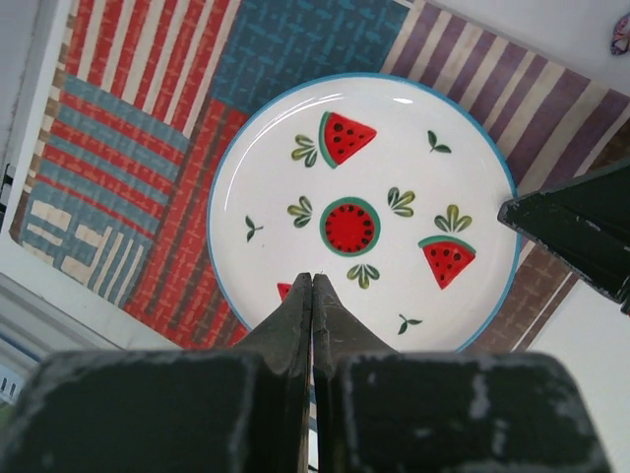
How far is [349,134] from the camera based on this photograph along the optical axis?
24.9cm

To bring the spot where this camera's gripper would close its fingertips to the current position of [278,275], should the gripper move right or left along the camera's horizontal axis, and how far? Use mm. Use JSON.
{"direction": "left", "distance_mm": 27}

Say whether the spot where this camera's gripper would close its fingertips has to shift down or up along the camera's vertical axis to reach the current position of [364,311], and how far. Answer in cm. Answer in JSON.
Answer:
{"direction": "down", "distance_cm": 3.5}

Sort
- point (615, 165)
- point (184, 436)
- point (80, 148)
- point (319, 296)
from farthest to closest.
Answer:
point (80, 148)
point (615, 165)
point (319, 296)
point (184, 436)

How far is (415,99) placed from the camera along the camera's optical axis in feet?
0.76

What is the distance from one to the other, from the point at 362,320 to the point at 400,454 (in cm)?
25.1

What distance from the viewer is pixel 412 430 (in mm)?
30

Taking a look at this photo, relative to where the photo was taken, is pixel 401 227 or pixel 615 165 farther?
pixel 401 227

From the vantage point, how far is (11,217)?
33.9cm

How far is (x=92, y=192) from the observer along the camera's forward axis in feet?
1.02

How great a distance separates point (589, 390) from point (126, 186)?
0.37 metres

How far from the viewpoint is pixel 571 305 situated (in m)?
0.25

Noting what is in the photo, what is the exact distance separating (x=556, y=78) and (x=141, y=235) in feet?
1.02

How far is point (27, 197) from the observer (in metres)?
0.31

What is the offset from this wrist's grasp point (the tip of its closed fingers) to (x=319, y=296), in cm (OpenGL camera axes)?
(0.3, 0.0, 3.1)

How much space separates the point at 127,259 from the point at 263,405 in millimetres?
313

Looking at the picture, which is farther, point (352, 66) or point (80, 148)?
point (80, 148)

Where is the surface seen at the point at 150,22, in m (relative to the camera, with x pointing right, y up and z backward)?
(-0.121, 0.155, -0.273)

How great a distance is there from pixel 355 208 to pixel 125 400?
234 mm

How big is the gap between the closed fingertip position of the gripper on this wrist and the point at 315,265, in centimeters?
12.4

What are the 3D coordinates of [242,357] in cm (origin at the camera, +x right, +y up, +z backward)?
(-0.7, -1.1, -3.5)

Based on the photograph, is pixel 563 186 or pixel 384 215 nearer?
pixel 563 186

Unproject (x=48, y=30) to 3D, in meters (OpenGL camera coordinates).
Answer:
(-0.209, 0.160, -0.294)

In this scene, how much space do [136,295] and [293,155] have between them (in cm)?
17.9

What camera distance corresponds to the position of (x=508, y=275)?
0.796 feet

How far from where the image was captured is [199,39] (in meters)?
0.27

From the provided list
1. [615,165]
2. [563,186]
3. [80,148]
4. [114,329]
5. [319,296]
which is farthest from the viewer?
[114,329]
